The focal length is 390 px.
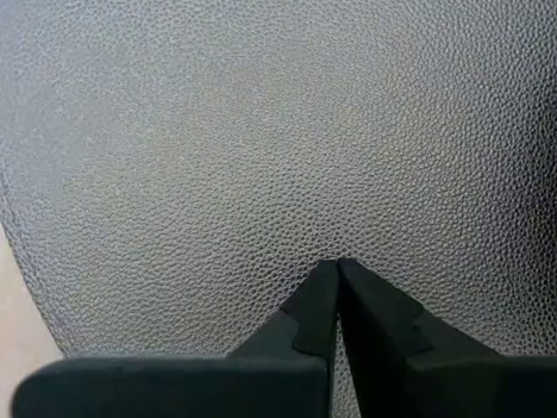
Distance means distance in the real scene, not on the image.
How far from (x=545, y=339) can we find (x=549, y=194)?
0.04 meters

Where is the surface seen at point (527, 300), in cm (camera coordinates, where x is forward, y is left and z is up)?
(10.1, -6.9, -2.5)

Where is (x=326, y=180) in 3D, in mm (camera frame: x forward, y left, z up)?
(107, -14, 8)

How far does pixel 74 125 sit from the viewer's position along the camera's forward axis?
10.8cm

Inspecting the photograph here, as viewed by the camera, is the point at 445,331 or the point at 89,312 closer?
the point at 445,331

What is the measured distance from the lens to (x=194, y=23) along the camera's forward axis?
110 millimetres

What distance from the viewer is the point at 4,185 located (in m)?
0.10

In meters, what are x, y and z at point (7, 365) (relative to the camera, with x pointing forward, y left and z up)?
(0.102, 0.069, -0.040)

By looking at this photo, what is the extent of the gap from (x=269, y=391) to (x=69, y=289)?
8.7 cm

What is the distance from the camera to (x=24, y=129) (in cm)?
10.5

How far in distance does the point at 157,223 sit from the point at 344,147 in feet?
0.18

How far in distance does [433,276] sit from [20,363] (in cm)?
11.0

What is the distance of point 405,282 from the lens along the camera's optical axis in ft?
0.34

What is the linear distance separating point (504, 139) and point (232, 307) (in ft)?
0.29

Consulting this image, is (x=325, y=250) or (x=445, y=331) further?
(x=325, y=250)

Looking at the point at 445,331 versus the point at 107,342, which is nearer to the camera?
the point at 445,331

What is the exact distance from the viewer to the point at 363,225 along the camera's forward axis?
105 millimetres

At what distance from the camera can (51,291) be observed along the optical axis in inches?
4.04

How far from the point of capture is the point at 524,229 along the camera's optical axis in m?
0.10

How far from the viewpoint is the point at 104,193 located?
10.9cm

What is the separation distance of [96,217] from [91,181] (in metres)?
0.01
